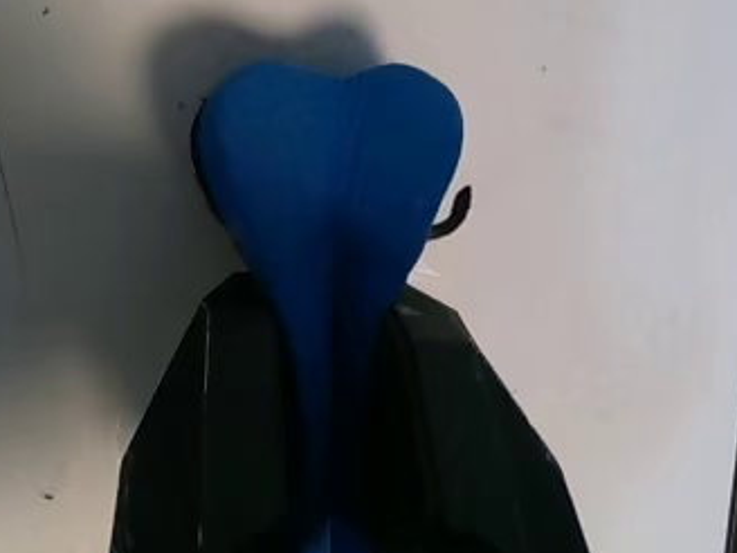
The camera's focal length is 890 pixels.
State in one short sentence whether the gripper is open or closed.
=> The gripper is partly closed, with a blue object between its fingers.
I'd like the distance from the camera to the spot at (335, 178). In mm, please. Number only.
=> 108
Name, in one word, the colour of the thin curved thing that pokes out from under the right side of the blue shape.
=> Black
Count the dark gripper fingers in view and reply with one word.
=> Two
